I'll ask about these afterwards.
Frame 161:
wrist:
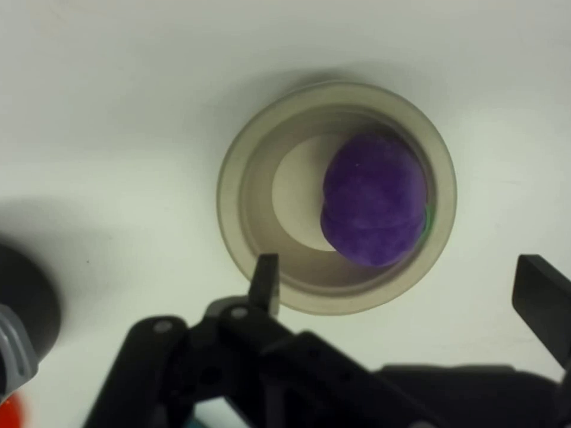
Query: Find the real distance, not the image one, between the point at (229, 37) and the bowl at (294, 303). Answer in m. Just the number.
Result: 0.184
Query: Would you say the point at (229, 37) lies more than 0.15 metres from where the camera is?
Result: yep
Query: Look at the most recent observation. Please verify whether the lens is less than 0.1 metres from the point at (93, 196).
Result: nope
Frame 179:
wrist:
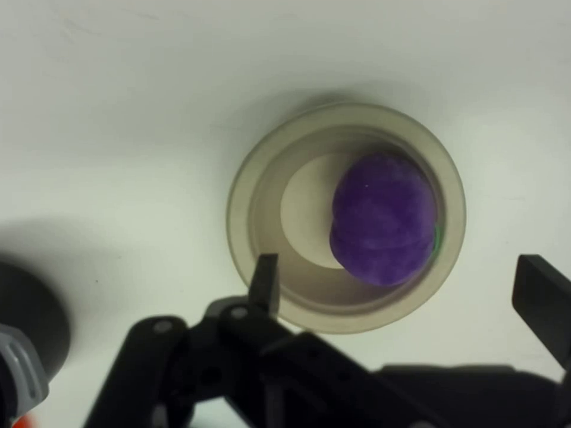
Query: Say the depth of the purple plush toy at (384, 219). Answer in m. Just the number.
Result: 0.256
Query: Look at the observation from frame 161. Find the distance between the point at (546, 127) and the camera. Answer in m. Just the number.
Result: 0.304
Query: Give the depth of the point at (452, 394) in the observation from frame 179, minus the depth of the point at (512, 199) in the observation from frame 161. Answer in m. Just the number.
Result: -0.234
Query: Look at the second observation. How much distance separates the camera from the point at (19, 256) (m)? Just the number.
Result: 0.330
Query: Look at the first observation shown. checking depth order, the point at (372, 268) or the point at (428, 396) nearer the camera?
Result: point at (428, 396)
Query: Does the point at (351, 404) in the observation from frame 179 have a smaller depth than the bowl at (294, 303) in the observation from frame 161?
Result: yep
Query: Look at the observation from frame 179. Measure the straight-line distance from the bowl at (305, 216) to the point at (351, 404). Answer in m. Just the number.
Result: 0.244
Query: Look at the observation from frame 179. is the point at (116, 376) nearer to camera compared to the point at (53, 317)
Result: yep
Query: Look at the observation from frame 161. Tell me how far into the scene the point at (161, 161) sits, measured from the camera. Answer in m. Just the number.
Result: 0.312
